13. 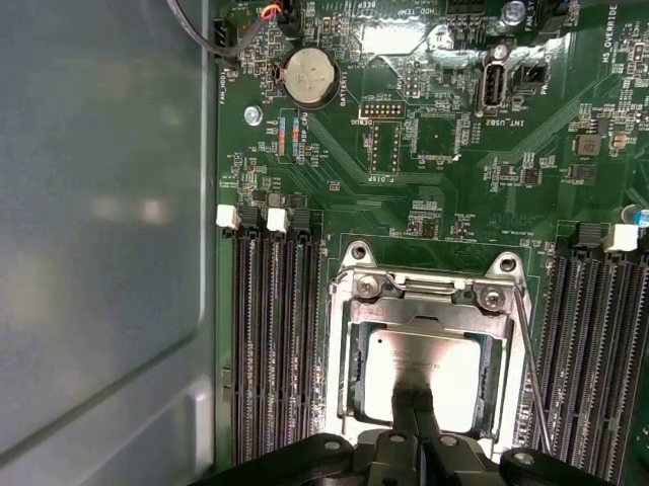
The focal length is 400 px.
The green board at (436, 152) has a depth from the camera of 5.9 inches.
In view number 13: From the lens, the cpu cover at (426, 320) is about 6.0 inches away.
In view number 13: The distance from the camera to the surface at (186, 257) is 6.2 inches.
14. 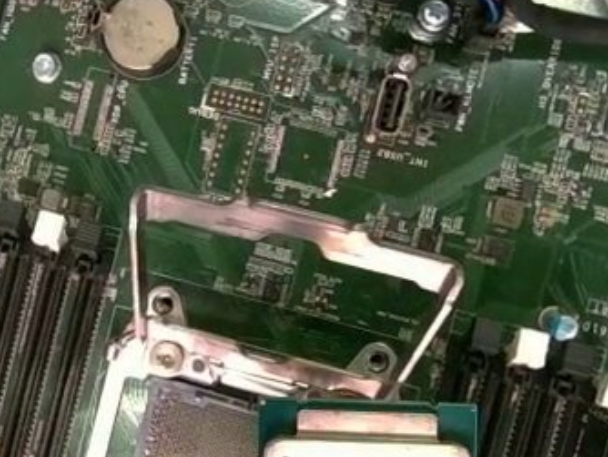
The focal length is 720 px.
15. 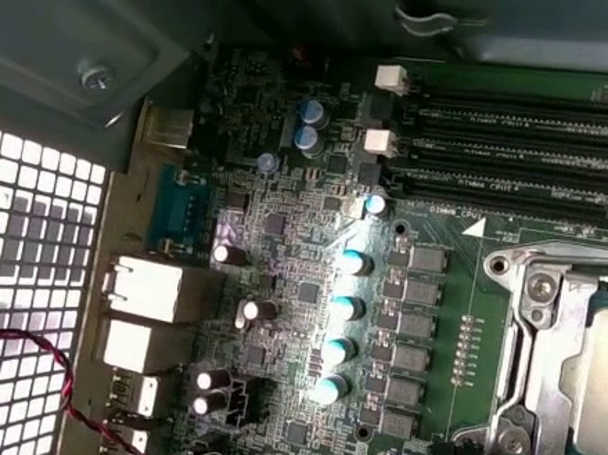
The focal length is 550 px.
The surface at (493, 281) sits 6.4 inches from the camera.
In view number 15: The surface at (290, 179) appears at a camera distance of 7.5 inches.
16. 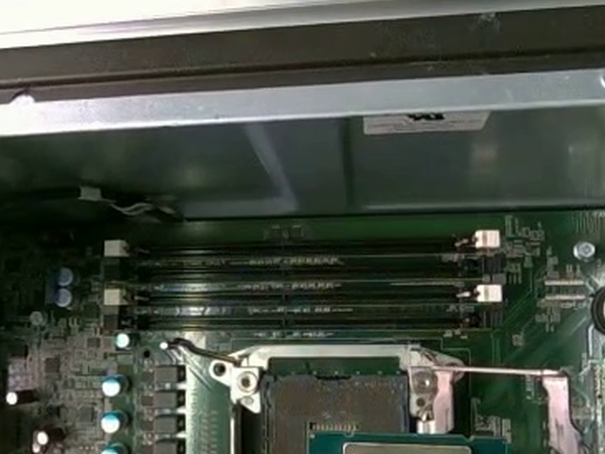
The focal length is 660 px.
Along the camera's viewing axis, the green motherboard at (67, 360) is 10.9 inches out.
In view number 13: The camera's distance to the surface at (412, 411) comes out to 5.4 inches.
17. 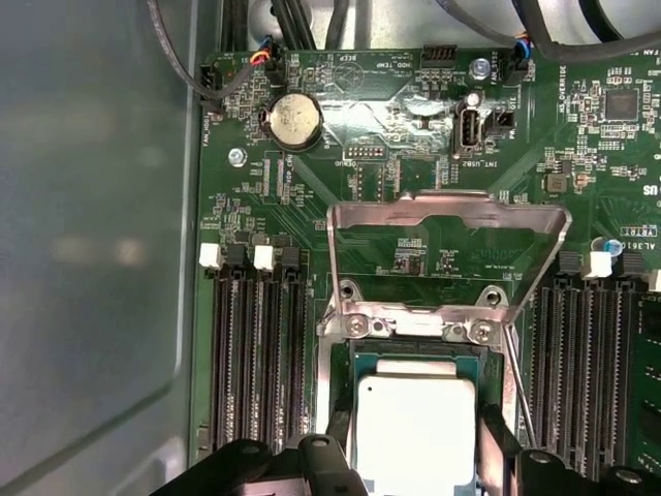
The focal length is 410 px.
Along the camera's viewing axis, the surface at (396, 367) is 6.0 inches out.
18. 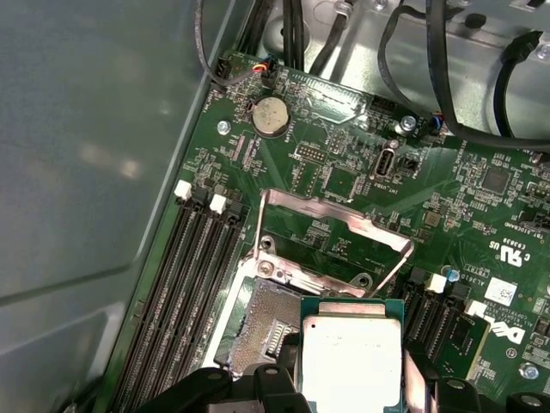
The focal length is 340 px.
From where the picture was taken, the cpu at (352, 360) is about 5.5 inches away.
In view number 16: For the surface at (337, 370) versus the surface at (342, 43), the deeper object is the surface at (337, 370).
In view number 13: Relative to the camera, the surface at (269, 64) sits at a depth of 6.2 inches.
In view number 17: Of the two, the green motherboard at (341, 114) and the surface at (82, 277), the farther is the green motherboard at (341, 114).
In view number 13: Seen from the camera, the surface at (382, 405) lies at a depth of 6.3 inches.
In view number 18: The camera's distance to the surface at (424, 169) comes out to 7.1 inches.
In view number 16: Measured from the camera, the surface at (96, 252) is 11.1 inches away.
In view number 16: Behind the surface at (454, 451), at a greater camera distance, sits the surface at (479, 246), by 4.2 inches.
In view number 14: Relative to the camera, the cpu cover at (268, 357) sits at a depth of 7.0 inches.
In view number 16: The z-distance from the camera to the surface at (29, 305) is 11.1 inches.
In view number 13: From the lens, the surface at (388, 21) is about 5.7 inches away.
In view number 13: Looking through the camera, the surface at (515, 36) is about 5.4 inches away.
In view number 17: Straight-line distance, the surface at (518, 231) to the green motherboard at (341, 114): 3.2 inches.
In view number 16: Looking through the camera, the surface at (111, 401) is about 10.7 inches away.
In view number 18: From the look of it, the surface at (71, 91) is 4.2 inches from the camera.
